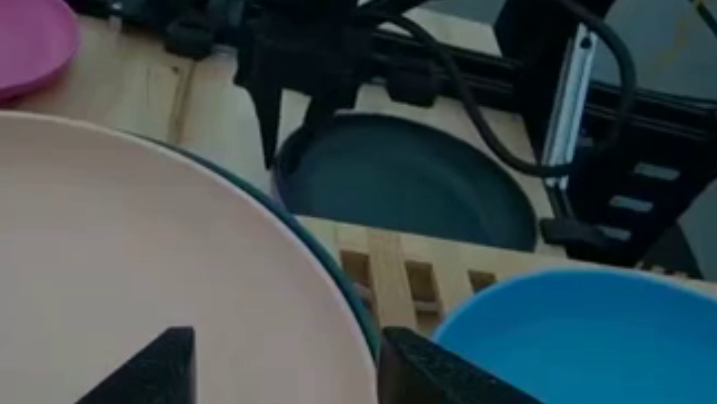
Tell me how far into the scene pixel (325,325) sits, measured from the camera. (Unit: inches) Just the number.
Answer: 8.6
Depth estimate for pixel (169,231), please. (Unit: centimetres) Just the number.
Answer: 24.1
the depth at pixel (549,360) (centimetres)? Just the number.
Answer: 27.1
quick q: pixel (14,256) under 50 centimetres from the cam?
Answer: yes
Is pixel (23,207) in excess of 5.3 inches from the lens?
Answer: yes
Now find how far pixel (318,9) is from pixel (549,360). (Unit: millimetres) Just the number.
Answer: 263
